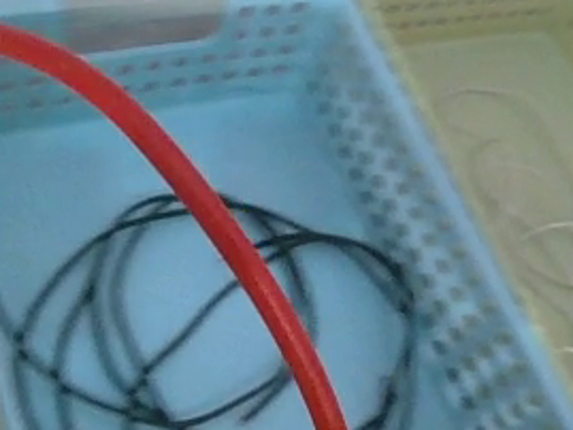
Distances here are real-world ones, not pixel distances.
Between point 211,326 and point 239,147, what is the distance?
0.107m

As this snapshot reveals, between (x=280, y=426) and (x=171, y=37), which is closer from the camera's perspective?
(x=280, y=426)

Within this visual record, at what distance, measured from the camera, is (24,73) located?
0.399 m

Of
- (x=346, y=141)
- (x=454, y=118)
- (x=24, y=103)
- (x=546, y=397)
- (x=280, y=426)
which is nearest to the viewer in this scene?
(x=546, y=397)

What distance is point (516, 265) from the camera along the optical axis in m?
0.470

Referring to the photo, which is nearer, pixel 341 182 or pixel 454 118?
pixel 341 182

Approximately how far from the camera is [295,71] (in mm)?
475

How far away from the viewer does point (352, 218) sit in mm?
456

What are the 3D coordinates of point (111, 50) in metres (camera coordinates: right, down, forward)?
(-0.083, -0.079, 0.409)

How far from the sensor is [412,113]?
0.403m

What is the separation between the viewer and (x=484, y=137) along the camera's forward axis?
0.517m

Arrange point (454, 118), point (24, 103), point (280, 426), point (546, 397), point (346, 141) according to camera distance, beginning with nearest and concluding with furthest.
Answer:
point (546, 397), point (280, 426), point (24, 103), point (346, 141), point (454, 118)

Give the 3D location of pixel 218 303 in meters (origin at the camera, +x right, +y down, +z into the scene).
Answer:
(-0.033, 0.043, 0.411)

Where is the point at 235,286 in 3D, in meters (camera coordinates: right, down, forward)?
(-0.025, 0.035, 0.419)

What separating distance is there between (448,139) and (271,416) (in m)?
0.210

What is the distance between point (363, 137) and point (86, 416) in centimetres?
19.2

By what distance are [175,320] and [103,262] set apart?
0.146 feet

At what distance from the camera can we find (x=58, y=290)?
15.52 inches

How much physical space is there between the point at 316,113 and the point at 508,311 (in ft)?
0.569

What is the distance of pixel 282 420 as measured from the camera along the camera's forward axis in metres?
0.390

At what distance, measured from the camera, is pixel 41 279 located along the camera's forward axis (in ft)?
1.294

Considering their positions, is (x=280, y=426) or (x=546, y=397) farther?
(x=280, y=426)

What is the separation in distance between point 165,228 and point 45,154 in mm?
70
